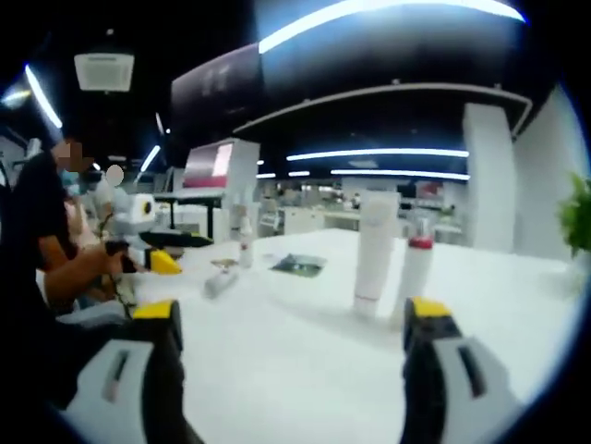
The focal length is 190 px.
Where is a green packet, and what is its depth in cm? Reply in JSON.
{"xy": [298, 265], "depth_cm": 49.6}
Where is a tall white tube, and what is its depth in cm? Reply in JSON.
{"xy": [374, 249], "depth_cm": 24.5}
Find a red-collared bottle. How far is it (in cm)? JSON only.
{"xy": [416, 268], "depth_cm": 20.5}
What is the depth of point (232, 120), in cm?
74.2
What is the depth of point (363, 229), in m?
0.258
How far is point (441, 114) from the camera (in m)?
2.275
